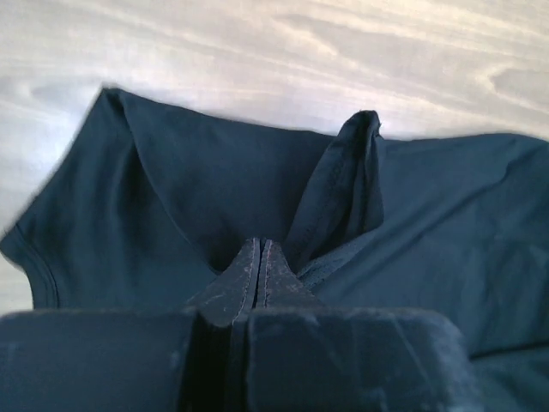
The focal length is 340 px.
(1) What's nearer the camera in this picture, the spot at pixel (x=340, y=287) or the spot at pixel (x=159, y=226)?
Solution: spot at pixel (x=159, y=226)
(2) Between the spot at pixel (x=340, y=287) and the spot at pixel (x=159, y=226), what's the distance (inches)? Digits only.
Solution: 5.5
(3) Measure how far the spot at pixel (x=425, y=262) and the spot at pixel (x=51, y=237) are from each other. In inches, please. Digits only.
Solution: 10.6
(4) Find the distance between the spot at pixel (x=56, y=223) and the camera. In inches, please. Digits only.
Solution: 8.0
